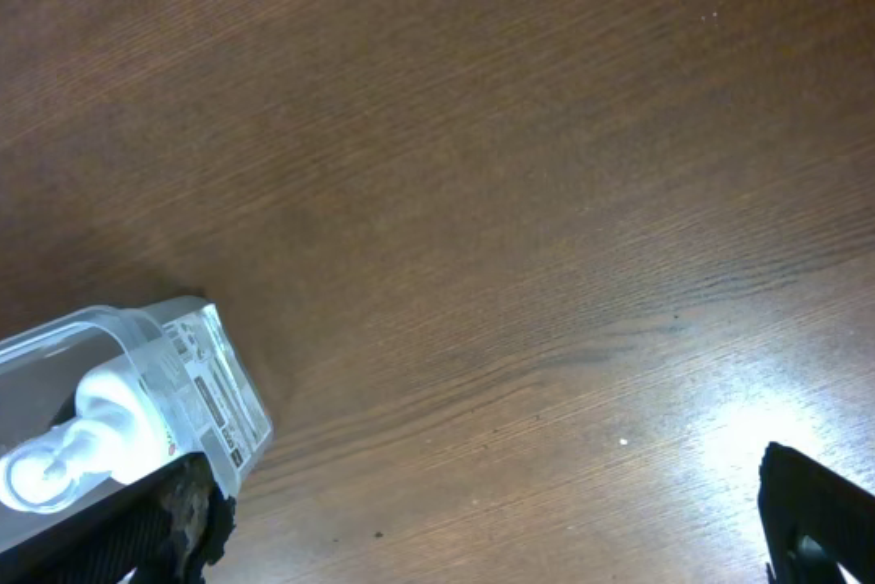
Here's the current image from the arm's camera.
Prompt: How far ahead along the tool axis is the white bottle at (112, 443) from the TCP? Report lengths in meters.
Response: About 0.120 meters

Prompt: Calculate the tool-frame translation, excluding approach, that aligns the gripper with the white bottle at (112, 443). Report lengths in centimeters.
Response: Left: 16.7 centimeters and down: 9.6 centimeters

